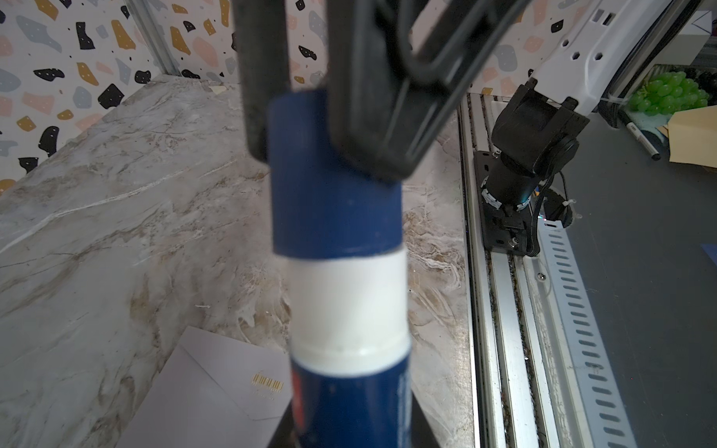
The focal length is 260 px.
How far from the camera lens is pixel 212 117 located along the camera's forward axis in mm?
543

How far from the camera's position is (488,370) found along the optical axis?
26.9cm

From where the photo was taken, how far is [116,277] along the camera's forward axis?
325 mm

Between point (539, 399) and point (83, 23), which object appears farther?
point (83, 23)

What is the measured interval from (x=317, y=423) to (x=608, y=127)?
0.740 metres

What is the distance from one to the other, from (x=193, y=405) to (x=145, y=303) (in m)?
0.135

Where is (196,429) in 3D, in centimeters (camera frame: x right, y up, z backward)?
(-15.0, -17.8, -23.2)

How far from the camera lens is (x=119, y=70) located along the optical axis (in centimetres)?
58.8

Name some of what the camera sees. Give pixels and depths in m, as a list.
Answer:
- blue-and-white glue stick [344, 302]: 0.043 m
- metal rail [512, 318]: 0.302 m

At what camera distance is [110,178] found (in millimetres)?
431

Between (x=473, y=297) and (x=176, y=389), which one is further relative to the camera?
(x=473, y=297)

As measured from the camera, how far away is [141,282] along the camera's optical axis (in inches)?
12.65

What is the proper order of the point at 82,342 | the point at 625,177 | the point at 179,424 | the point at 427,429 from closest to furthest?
the point at 427,429, the point at 179,424, the point at 82,342, the point at 625,177

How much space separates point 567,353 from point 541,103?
0.258 metres

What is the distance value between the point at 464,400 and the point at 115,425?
33.3 centimetres

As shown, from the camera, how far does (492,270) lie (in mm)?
342

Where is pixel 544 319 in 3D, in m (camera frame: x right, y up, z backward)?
(0.216, -0.104, -0.301)

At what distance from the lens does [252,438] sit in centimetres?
22.9
